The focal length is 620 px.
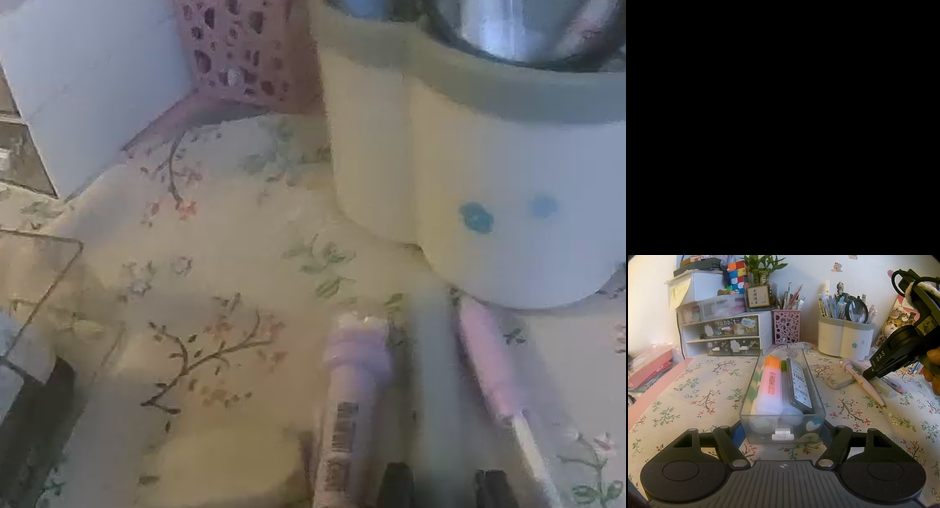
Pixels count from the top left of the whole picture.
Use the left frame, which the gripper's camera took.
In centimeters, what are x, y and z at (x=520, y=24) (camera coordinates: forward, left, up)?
(15.5, -5.3, 6.4)

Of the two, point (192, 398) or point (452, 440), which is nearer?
point (452, 440)

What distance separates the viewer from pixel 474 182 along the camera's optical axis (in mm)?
170

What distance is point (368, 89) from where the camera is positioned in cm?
18.7

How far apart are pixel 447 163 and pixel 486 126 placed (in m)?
0.021

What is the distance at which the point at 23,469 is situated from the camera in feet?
0.573

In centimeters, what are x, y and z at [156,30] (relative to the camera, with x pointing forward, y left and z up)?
(30.6, 8.5, 11.7)

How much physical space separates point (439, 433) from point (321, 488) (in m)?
0.036

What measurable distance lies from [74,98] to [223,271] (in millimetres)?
120

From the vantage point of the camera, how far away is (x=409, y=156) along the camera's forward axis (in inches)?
7.57

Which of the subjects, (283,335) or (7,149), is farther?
(7,149)

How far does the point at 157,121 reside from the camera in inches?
12.88

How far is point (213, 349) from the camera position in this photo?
8.33 inches

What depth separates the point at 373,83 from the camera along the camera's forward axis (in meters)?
0.183

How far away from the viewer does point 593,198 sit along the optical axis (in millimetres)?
163

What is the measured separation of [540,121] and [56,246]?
20.9 cm

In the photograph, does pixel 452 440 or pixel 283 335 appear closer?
pixel 452 440

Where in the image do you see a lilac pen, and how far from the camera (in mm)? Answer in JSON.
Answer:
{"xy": [504, 387], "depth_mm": 174}

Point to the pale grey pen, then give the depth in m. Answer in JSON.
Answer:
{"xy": [436, 362], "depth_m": 0.183}
